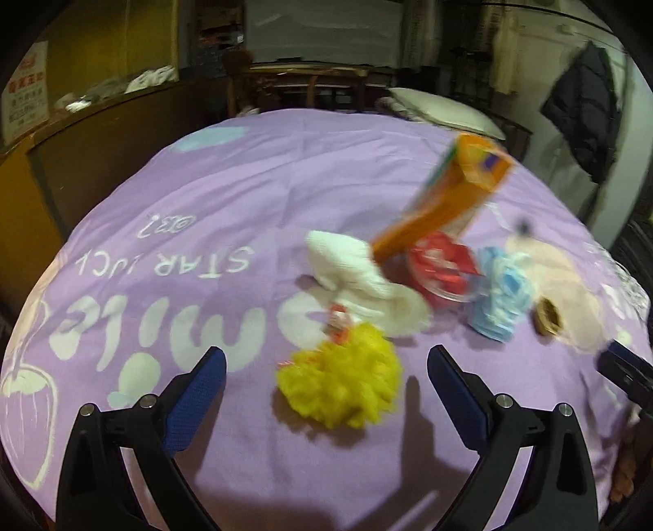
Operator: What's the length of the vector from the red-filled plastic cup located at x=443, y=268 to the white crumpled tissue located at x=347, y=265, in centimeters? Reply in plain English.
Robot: Just about 6.0cm.
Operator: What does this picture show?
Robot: Black robot grippers reach over a surface covered in a printed purple cloth, with several small colourful items on it and a cluttered room behind.
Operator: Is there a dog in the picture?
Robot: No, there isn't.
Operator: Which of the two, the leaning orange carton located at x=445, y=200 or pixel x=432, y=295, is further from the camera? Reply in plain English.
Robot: Pixel x=432, y=295 is farther.
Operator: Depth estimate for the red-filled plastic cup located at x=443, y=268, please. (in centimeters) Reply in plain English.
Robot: The camera is 14.1cm from the red-filled plastic cup located at x=443, y=268.
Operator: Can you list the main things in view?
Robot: Purple cloth, orange box, white cloth, yellow scrubber-like bundle, clear cup with red contents, light blue bundle, roll of tape, black grippers
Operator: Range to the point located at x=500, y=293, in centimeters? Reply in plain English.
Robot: It's roughly 12.3cm from the lens.
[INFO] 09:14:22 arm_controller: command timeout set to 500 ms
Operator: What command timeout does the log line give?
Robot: 500 ms
